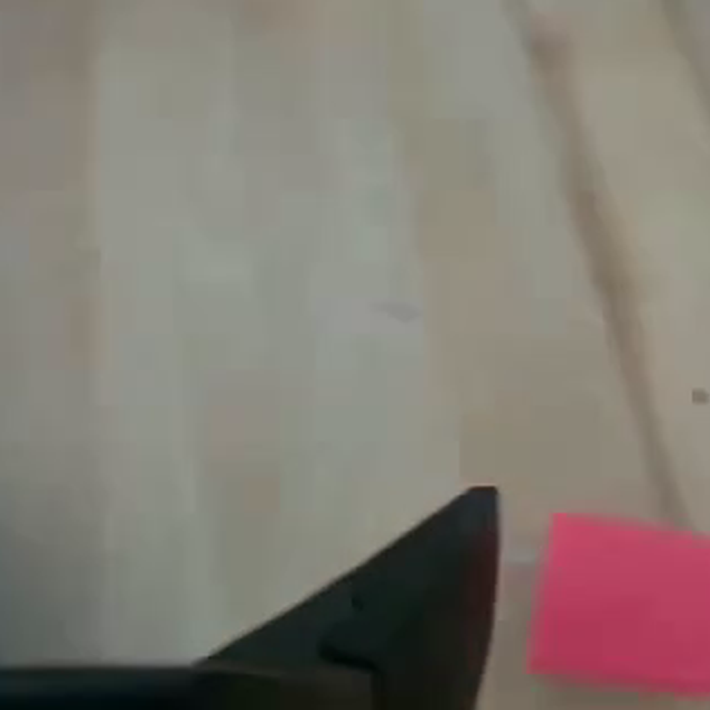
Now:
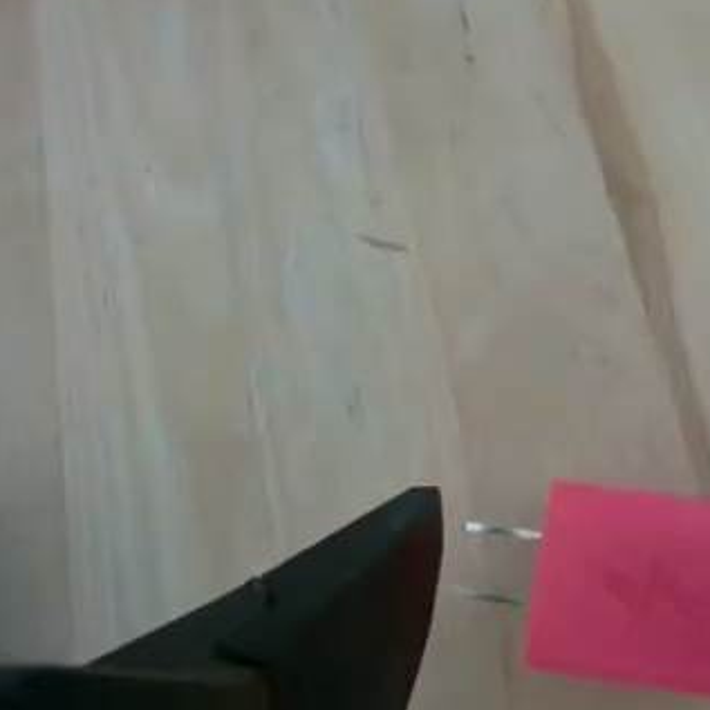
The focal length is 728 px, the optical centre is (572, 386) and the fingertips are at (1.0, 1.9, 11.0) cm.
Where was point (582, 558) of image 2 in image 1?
[580, 576]
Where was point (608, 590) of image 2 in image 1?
[600, 603]
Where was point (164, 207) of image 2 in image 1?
[204, 269]
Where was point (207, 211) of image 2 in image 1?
[242, 274]
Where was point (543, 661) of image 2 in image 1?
[547, 663]
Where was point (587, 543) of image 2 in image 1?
[584, 564]
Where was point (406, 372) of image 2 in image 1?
[418, 420]
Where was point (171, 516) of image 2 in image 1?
[201, 538]
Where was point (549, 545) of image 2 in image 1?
[552, 566]
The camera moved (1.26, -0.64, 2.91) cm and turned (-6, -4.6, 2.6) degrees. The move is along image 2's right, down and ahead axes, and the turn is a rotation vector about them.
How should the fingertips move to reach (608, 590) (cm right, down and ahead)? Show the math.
Same point in image 1: (600, 603)
Lens distortion: small
With the camera's turn undone = (600, 603) rotated by (6, 4.6, -2.6) degrees = (665, 521)
Parallax in y = 521 - 590 = -69 px
Pixels from centre = 521 - 386 = 135 px
Depth = (focal length · move down - pixels from centre · move ahead) / parallax = (728 · (-0.64) - 135 · 2.91) / (-69) = (-465.92 - 392.85) / (-69) = -858.77 / (-69) = 12.4 cm
Right of the camera = (x - centre x) · depth / focal length = (608 - 572) · 12.4 / 728 = 0.6 cm
Down from the camera = (y - centre y) · depth / focal length = (590 - 386) · 12.4 / 728 = 3.5 cm
From the fingertips = (right, down, depth) - fingertips = (0.6, 3.5, 12.4) - (1.0, 1.9, 11.0) = (-0.4, 1.6, 1.4) cm
Between the fingers? no
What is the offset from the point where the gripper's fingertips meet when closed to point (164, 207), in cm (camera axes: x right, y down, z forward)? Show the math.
Same point in image 1: (204, 269)
Lens distortion: small
With the camera's turn undone = (204, 269) rotated by (6, 4.6, -2.6) degrees = (261, 210)
Parallax in x = 261 - 164 = 97 px
Pixels from centre = 261 - 572 = -311 px
Depth = (focal length · move right - pixels from centre · move ahead) / parallax = (728 · 1.26 - (-311) · 2.91) / 97 = (917.28 - (-905.01)) / 97 = 1822.29 / 97 = 18.8 cm
Right of the camera ≈ -10.7 cm
Down from the camera ≈ -4.7 cm
From the fingertips = (right, down, depth) - fingertips = (-10.7, -4.7, 18.8) - (1.0, 1.9, 11.0) = (-11.7, -6.6, 7.8) cm
Between the fingers? no
